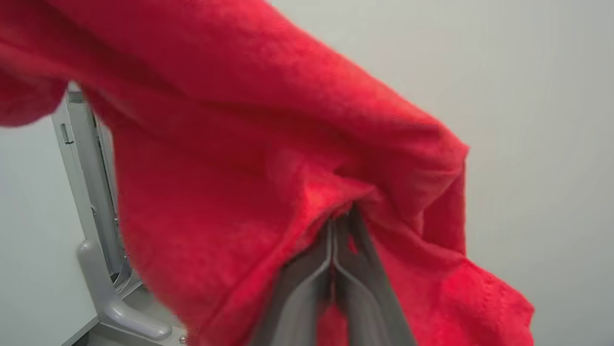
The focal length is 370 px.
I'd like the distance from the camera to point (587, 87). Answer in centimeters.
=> ~43.4 centimeters.
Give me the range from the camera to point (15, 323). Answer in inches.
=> ~22.3 inches.
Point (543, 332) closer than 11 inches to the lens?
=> No.
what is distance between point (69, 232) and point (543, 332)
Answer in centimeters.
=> ~81.6 centimeters.
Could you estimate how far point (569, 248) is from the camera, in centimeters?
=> ~50.8 centimeters.
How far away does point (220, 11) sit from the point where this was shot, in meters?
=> ~0.077 meters.
